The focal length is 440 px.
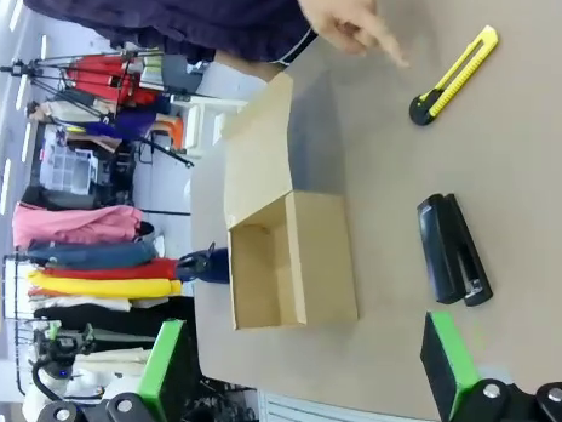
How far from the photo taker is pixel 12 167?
6882 millimetres

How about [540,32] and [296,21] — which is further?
[296,21]

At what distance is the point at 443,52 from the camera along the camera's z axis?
46.0 cm

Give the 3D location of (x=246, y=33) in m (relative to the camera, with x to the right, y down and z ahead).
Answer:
(-0.067, -0.333, 0.780)

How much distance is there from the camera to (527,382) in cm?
35.1

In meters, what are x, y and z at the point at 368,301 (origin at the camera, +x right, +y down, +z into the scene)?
(0.116, 0.120, 0.567)

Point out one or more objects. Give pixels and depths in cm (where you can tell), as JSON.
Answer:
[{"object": "stapler", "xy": [452, 249], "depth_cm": 41.1}, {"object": "knife", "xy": [454, 77], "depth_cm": 44.4}, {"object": "box", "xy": [280, 244]}]

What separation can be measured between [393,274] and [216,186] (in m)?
0.656

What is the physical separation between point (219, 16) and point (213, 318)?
0.706 m

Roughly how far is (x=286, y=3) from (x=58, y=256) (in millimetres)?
1748

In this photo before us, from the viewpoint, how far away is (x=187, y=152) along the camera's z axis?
9.785 ft

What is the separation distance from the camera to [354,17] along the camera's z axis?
1.491 ft

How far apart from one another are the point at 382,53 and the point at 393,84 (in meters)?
0.052

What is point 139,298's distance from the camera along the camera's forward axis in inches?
79.87

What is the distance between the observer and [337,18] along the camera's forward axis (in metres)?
0.477

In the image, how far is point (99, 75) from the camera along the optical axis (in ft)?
13.748

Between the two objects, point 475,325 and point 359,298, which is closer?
point 475,325

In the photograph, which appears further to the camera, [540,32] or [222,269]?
[222,269]
